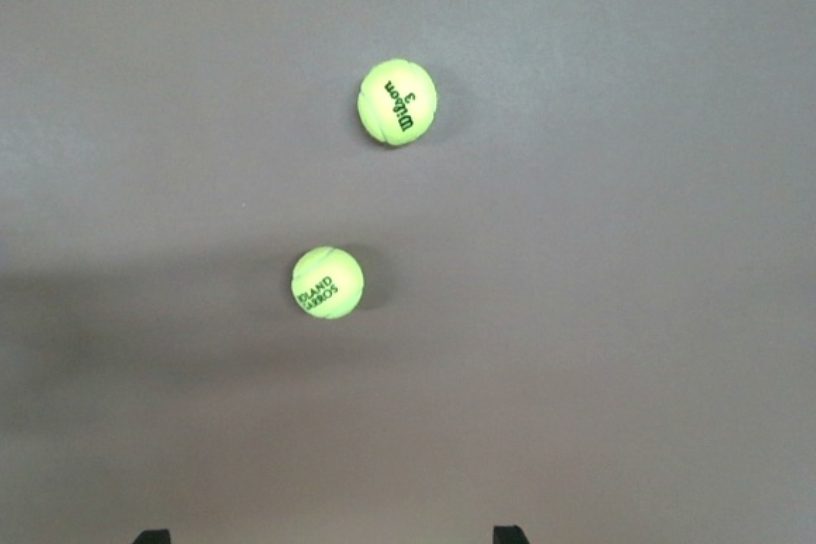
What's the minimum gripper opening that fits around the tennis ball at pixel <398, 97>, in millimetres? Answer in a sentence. The true width of the tennis ball at pixel <398, 97> is 65 millimetres.
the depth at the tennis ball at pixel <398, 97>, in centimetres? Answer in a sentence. From the lens, the tennis ball at pixel <398, 97> is about 44.3 centimetres away.
